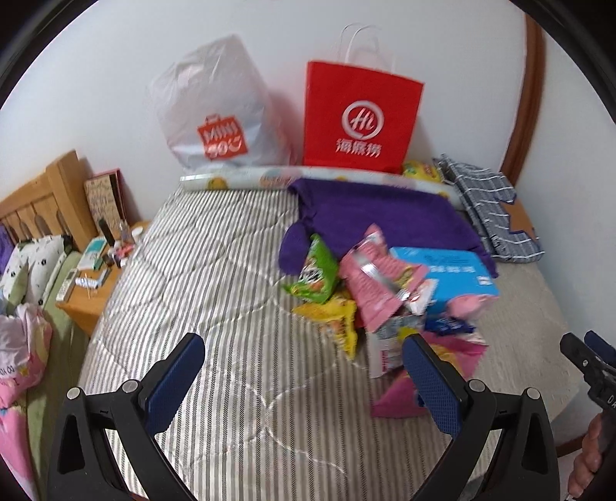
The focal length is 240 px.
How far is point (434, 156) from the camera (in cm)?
55.9
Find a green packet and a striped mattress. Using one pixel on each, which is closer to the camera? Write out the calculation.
Green packet: pixel (314, 272), depth: about 24.6 cm
Striped mattress: pixel (216, 293), depth: about 28.4 cm
Compare the depths: 24.6 < 28.4
Answer: green packet
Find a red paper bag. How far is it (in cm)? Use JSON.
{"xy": [360, 118], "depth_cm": 40.0}
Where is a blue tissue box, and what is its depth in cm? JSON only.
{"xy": [451, 276], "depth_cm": 24.9}
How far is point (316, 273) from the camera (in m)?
0.244
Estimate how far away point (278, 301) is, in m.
0.285
